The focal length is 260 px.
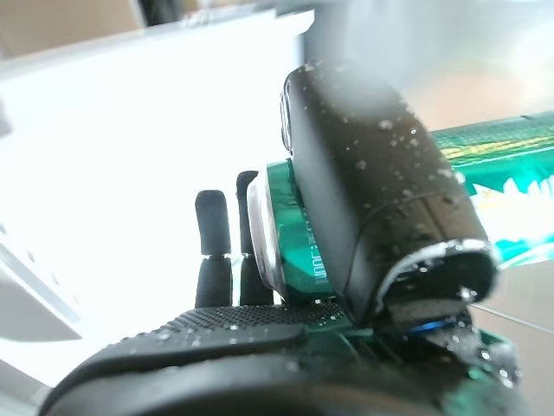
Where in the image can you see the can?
(298, 238)

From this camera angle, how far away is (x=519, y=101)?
211 millimetres

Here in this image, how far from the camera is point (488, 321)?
40.1 cm

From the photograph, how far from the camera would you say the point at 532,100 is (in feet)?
0.68
